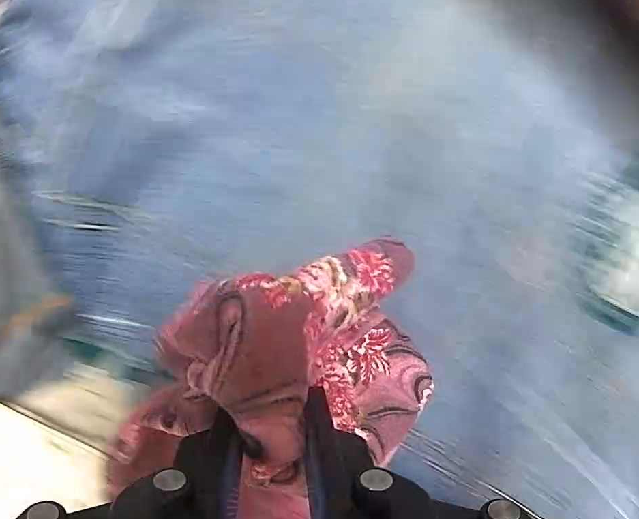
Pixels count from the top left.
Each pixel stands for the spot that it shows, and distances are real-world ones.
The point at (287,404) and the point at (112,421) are 199 millimetres apart.
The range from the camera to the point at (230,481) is 83 millimetres.
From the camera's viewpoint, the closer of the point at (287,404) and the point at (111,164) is the point at (287,404).
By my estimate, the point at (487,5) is 235 millimetres from the camera.
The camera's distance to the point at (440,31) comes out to 243 millimetres.
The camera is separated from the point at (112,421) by 241 millimetres.
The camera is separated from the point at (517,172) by 274 millimetres.
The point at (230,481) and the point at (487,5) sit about 304 millimetres from each other.
